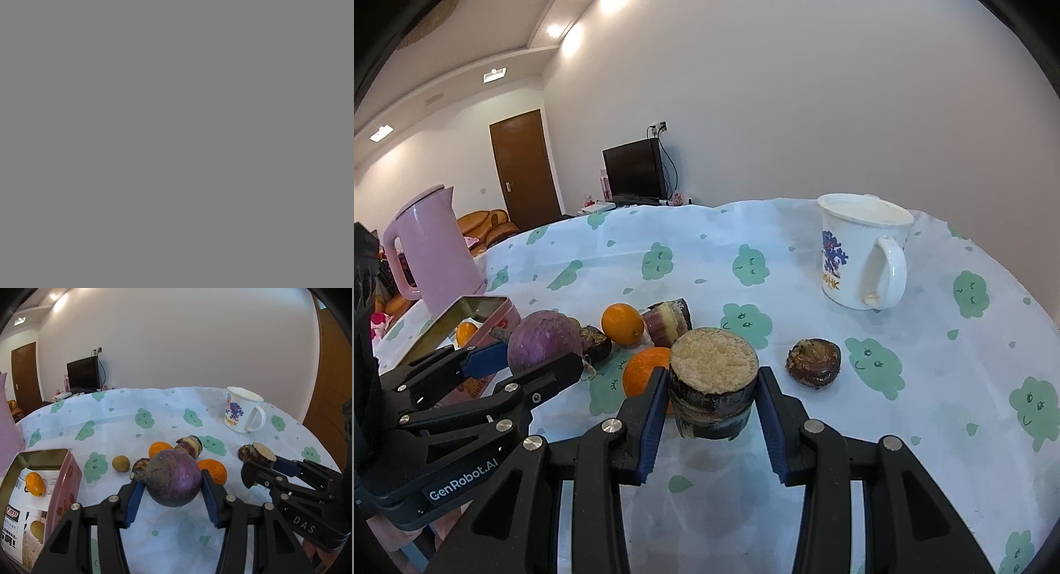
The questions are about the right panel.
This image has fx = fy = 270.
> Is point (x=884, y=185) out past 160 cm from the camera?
no
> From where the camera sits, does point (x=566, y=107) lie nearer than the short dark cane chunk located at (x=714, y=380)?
no
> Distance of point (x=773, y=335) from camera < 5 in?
no
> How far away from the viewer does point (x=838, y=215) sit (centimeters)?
20.2 cm
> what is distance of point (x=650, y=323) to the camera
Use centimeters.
20.8 cm
